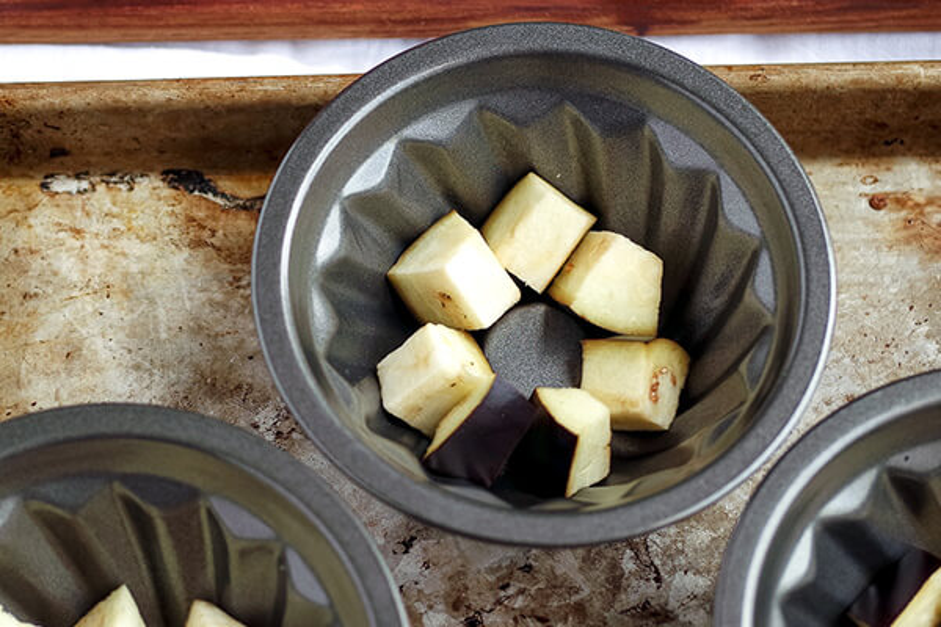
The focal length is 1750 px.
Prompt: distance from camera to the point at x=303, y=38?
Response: roughly 39.2 cm

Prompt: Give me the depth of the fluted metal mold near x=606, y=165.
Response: roughly 32.8 cm

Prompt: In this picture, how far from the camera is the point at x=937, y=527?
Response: roughly 30.2 cm

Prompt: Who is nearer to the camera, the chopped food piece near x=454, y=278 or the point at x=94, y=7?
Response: the chopped food piece near x=454, y=278

